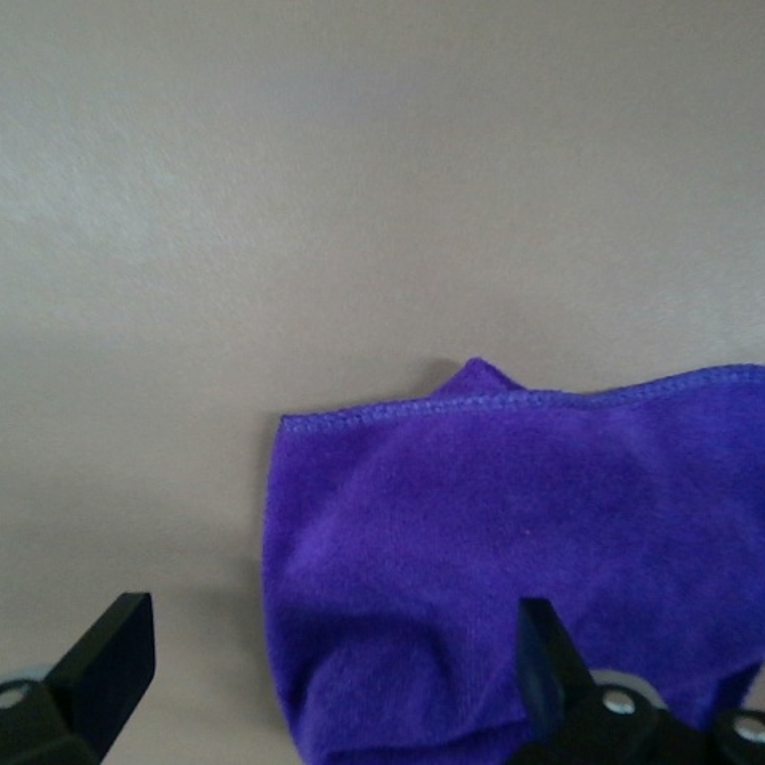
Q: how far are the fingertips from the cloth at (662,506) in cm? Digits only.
10.3

